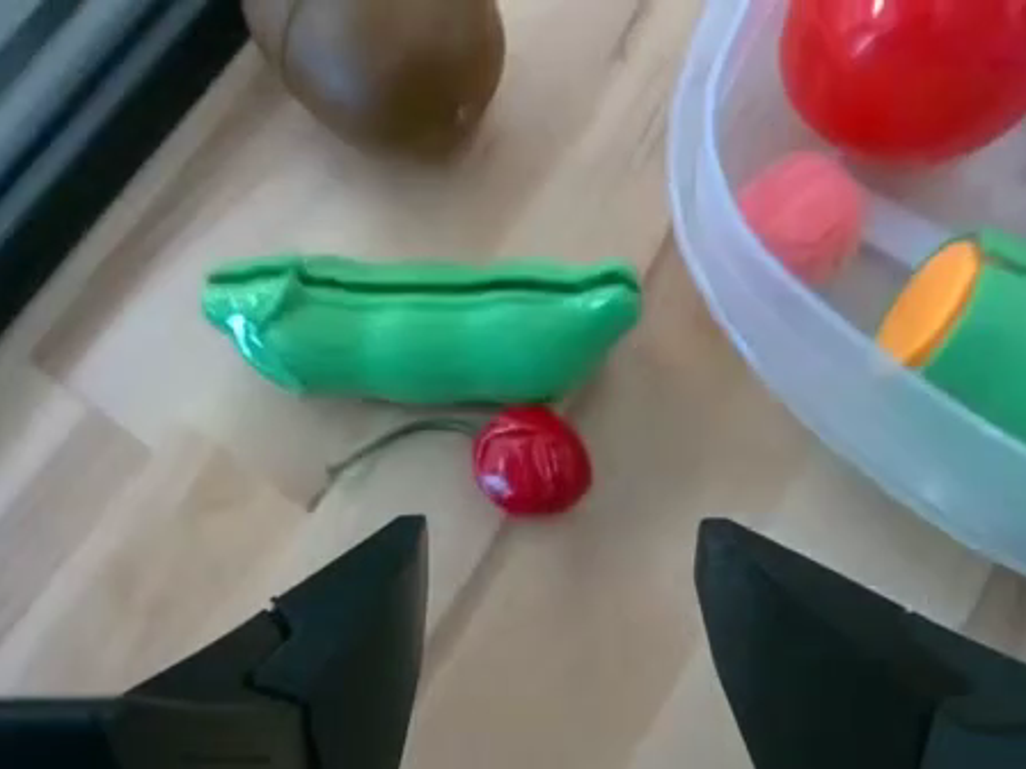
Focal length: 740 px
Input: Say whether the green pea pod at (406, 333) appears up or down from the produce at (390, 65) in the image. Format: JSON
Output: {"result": "down"}
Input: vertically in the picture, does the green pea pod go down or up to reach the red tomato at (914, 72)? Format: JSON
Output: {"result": "up"}
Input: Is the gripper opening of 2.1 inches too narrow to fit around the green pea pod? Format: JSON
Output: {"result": false}
